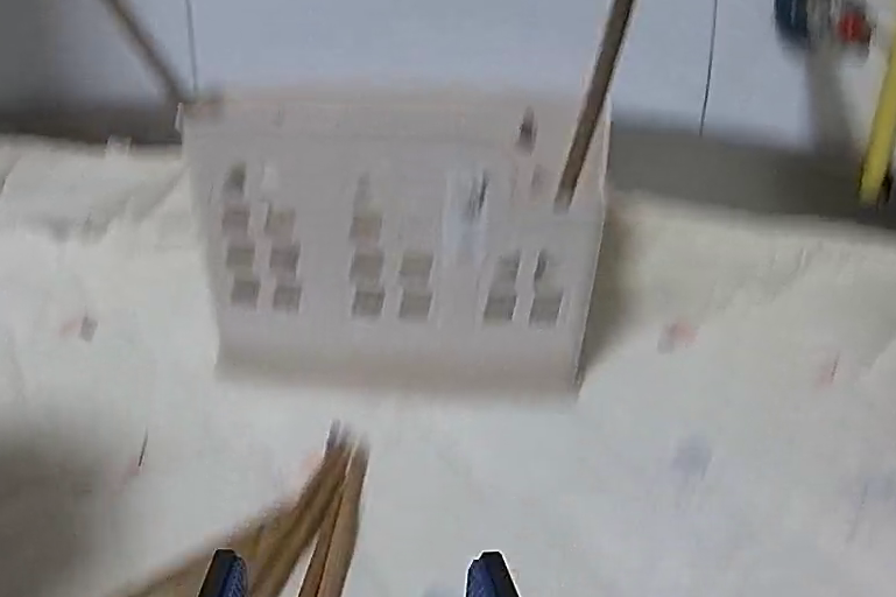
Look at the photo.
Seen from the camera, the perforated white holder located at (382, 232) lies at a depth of 311 millimeters.
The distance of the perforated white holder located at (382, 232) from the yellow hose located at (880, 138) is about 334 millimeters.
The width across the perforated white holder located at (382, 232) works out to 185 millimeters.
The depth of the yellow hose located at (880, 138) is 341 millimeters.
